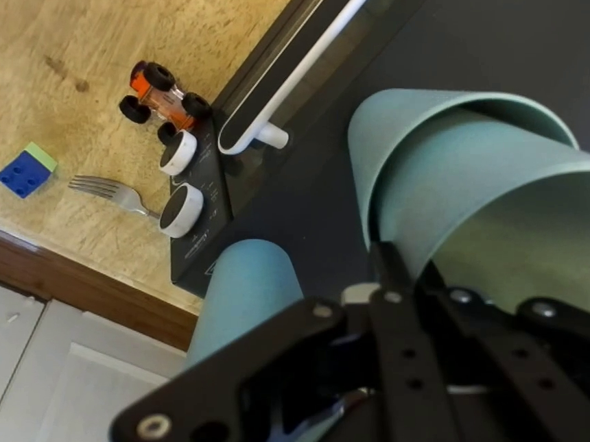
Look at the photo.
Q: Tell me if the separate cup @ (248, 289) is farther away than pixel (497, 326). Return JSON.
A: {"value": true}
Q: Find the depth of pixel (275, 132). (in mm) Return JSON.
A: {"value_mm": 318}
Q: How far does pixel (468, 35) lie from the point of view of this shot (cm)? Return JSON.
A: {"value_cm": 28.8}
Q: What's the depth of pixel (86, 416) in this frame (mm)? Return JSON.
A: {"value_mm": 1613}
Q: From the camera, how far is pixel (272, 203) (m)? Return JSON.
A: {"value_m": 0.339}
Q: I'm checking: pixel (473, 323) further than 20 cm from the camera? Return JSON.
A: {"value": false}
